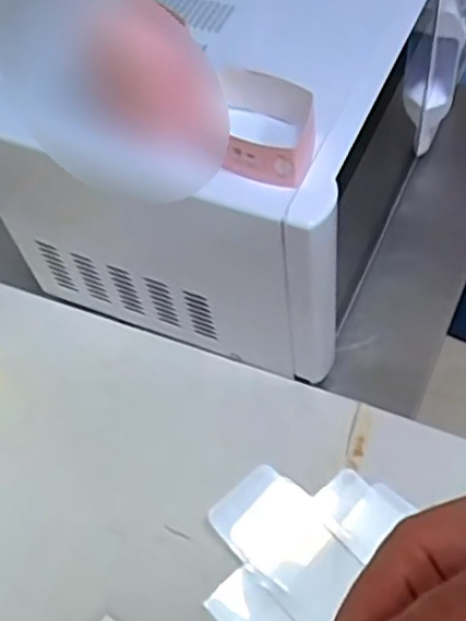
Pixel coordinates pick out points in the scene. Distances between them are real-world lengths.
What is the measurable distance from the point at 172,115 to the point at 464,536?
37.8 centimetres

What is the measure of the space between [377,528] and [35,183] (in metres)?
0.409

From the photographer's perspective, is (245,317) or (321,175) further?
(245,317)

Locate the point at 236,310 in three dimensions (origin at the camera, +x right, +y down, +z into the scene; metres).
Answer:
(0.003, 0.000, 0.666)

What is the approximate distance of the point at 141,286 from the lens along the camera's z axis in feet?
2.316

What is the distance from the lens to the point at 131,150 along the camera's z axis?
566 millimetres

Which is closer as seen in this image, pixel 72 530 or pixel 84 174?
pixel 84 174

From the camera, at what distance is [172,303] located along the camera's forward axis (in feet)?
2.315

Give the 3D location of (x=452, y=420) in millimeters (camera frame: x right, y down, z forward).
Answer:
(553, 278, 1858)

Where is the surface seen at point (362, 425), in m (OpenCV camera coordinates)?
(0.121, 0.106, 0.686)

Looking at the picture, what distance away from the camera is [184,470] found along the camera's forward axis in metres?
0.693

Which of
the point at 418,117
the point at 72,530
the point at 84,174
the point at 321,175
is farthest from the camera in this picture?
the point at 418,117

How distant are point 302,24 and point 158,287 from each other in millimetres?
290

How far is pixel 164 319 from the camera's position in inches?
29.15

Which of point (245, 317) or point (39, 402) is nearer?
point (245, 317)

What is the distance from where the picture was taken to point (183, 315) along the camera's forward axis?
715 millimetres

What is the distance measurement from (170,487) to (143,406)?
8.9 cm

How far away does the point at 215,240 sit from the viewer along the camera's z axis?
59.3 centimetres

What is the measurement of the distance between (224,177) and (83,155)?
11.7cm

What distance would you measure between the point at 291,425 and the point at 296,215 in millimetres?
252

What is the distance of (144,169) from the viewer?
57.2 centimetres

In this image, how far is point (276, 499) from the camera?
0.643m

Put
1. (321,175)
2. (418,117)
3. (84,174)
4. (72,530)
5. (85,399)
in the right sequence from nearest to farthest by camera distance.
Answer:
(321,175) < (84,174) < (72,530) < (85,399) < (418,117)
